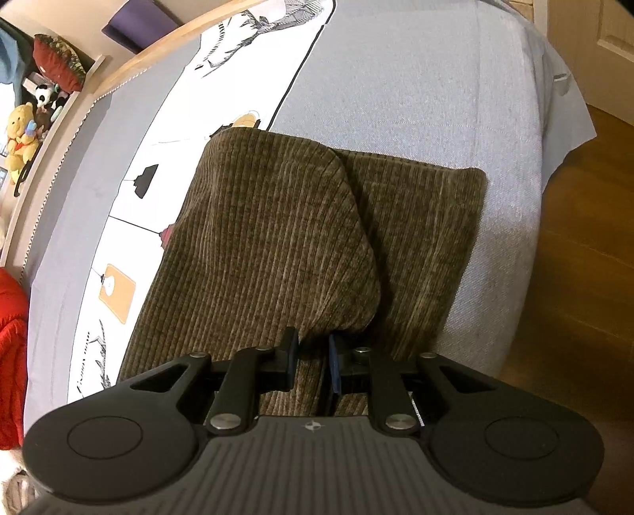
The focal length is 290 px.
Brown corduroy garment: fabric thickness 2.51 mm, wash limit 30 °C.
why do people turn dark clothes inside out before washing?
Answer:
It helps cut down fading and wear on the outer side.
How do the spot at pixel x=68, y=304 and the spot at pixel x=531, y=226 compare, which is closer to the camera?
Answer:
the spot at pixel x=531, y=226
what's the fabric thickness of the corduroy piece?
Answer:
2.51 mm
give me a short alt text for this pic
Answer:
Gripper over a folded brown corduroy garment
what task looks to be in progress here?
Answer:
folding a corduroy garment
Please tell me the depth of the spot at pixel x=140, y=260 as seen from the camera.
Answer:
about 0.345 m
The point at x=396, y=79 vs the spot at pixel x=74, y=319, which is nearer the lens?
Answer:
the point at x=396, y=79
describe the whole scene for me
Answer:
A brown corduroy garment lies folded on a surface covered with grey and white printed fabric, with a black two-jaw gripper right in front of it. Plush toys, including a yellow bear, sit on a ledge at the upper left near a rolled purple mat, and something bright red is at the left edge. Wooden flooring shows on the right.
